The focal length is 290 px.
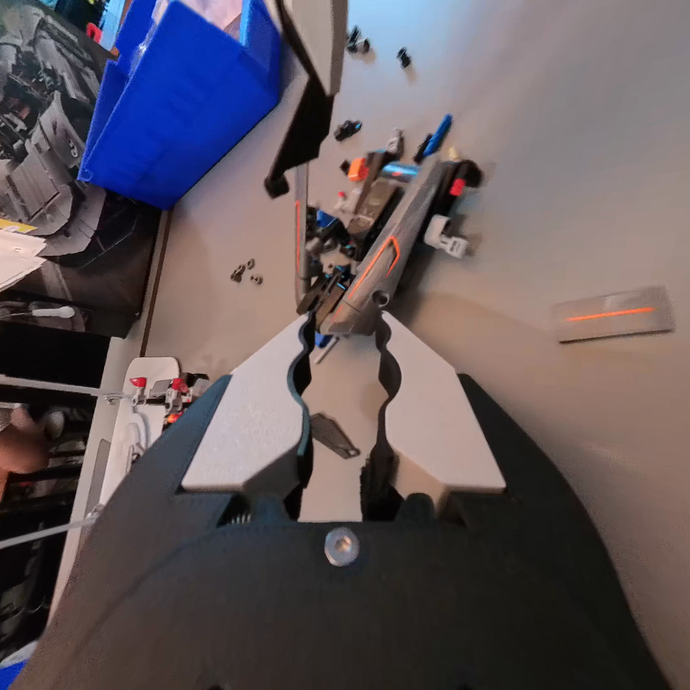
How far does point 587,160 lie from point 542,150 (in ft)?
0.067

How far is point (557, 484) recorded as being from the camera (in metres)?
0.062

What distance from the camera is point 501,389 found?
12.9 cm

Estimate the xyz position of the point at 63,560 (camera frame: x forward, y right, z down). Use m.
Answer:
(0.450, -0.438, 0.335)

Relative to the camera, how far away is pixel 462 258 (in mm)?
151

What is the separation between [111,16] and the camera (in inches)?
69.13

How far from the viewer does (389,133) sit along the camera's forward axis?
0.198 meters

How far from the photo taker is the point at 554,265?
0.125 metres

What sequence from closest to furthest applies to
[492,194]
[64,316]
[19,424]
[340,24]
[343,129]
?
[340,24] < [492,194] < [343,129] < [64,316] < [19,424]

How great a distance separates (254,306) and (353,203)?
0.401ft

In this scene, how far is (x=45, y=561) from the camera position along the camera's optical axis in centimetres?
153.8

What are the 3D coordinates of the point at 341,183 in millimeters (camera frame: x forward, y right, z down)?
(218, -3, -122)

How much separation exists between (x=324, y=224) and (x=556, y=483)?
0.491 feet

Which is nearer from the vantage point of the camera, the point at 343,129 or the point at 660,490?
the point at 660,490

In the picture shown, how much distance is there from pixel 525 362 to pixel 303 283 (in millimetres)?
116

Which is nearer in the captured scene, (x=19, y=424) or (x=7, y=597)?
(x=19, y=424)

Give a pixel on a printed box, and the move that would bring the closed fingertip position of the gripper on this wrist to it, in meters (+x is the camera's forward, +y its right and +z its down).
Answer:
(37,111), offset (0.213, -0.388, -0.278)

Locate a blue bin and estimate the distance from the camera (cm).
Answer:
[179, 111], 29.6 cm

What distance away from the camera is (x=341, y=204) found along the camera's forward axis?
0.206 meters
